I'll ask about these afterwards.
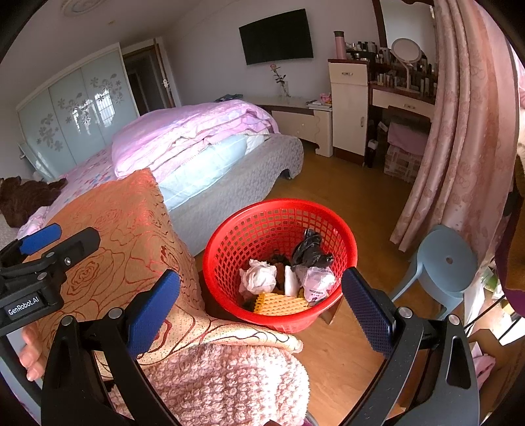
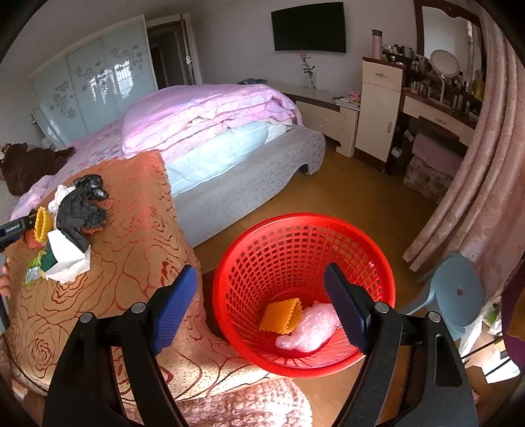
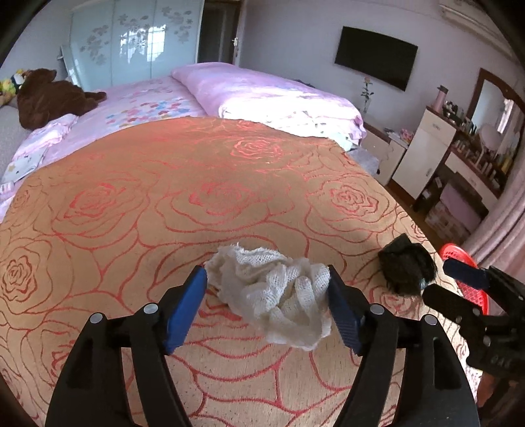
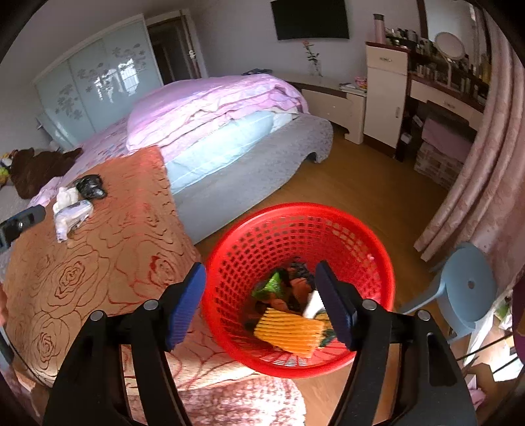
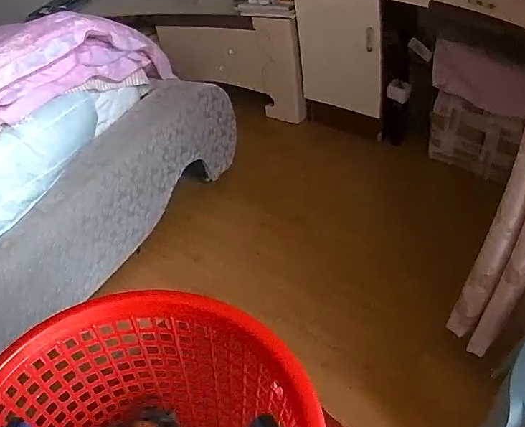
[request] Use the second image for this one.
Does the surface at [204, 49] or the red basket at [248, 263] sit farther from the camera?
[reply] the surface at [204, 49]
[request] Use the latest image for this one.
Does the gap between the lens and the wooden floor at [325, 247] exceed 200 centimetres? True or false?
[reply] false
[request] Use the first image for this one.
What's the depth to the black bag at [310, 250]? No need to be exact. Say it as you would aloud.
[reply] twenty-nine centimetres
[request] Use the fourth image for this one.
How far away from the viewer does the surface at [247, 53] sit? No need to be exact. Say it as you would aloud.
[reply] two hundred eighteen centimetres
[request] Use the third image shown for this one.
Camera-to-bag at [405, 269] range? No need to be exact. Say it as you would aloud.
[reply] fourteen centimetres
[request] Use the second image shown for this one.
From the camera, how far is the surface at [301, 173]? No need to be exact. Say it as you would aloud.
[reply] one hundred twenty-eight centimetres
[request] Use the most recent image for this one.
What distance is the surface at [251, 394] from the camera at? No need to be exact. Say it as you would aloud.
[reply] twenty-five centimetres
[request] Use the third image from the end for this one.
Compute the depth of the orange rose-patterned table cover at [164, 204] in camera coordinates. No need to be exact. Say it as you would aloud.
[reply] eighteen centimetres
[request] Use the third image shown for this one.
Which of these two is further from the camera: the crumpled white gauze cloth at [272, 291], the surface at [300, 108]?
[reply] the surface at [300, 108]
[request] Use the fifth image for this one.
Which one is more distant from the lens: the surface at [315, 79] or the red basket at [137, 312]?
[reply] the surface at [315, 79]
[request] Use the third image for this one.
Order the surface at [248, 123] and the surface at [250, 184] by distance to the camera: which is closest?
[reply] the surface at [250, 184]
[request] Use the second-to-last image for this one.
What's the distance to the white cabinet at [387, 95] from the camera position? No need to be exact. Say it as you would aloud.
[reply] ninety-one centimetres
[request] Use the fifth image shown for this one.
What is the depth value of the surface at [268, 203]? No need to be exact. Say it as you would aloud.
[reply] one hundred twenty-one centimetres
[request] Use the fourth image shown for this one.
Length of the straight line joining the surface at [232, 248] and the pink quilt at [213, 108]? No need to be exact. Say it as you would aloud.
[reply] seventy-three centimetres
